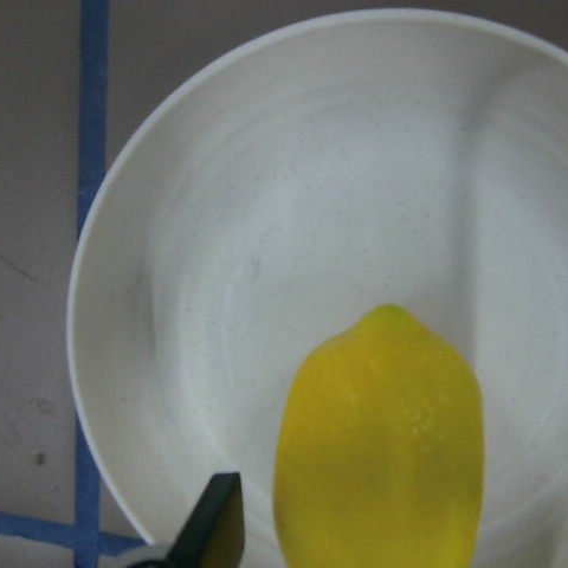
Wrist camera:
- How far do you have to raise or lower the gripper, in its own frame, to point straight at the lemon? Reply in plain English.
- About 2.3 cm up.
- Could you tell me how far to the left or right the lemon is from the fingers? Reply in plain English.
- Roughly 0.8 cm to the left for the lemon.
